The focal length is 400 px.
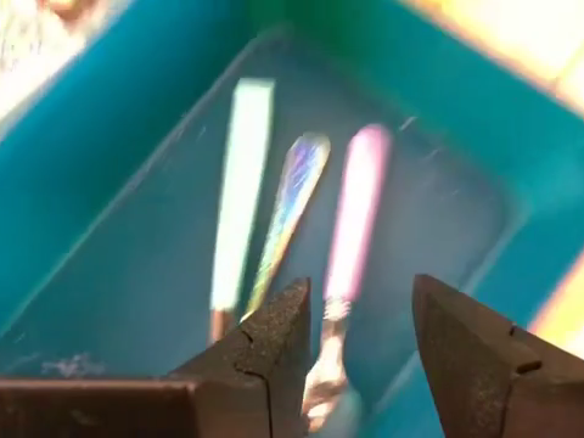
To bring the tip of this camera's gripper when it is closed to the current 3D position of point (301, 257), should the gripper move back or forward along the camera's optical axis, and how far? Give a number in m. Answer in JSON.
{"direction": "forward", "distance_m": 0.087}

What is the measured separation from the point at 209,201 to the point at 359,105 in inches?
3.62

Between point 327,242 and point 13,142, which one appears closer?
point 13,142

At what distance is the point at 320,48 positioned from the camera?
0.21 meters

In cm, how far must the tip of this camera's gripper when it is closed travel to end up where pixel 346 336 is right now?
8.5

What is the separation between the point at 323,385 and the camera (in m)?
0.18

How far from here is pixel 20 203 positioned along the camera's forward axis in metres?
0.17

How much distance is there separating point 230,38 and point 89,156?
9.0cm

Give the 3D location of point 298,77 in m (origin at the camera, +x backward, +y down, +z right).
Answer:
(-0.211, -0.075, 0.004)

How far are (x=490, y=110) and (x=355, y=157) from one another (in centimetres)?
6.5

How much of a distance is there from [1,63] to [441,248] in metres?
0.21

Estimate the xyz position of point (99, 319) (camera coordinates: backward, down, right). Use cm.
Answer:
(-20.5, 5.0, -9.6)

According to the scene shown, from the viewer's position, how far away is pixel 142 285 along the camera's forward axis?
0.20 m

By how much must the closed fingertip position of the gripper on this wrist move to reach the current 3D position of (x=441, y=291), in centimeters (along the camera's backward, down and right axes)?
(1.7, -0.3, 1.6)

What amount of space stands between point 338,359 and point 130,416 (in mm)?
156

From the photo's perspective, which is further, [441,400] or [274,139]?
[274,139]

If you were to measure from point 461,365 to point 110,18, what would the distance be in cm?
16.2

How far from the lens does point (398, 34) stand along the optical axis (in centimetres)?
16.1

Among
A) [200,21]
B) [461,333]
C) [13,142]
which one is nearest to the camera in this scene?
[461,333]

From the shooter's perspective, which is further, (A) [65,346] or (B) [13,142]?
(A) [65,346]

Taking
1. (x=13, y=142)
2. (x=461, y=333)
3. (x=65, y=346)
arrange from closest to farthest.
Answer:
(x=461, y=333)
(x=13, y=142)
(x=65, y=346)

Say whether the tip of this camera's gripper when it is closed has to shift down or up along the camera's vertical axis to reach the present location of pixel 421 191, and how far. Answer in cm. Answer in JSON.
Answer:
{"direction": "up", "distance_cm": 3.4}

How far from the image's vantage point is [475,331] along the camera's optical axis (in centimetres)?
6.9

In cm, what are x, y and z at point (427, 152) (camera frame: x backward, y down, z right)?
(-19.3, -3.3, 6.9)

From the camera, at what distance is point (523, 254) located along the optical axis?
16.1cm

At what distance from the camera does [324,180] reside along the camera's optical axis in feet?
0.65

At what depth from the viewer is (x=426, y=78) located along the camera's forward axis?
170mm
